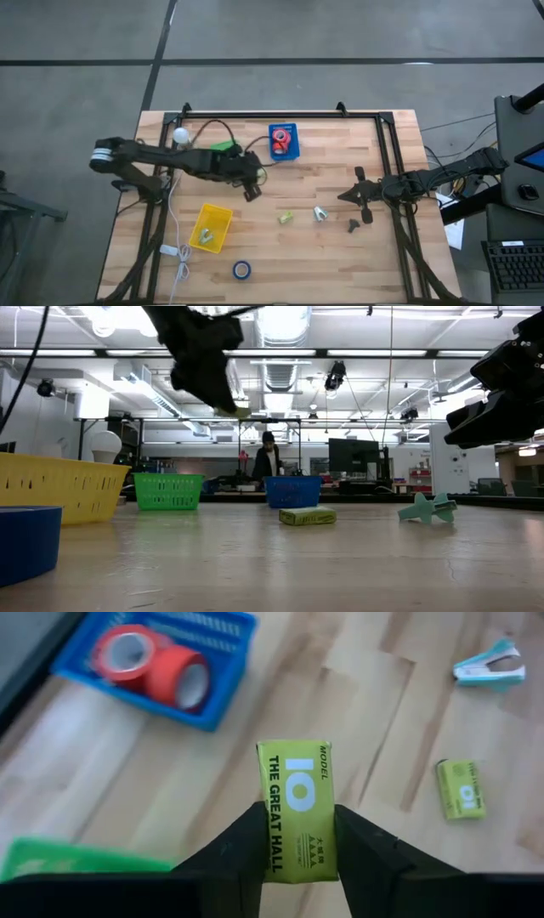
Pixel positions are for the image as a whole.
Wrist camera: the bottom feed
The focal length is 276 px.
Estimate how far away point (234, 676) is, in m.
0.252
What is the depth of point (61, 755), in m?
0.286
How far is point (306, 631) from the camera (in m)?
0.318
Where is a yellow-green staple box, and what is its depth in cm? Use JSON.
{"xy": [297, 812], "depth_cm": 9.8}
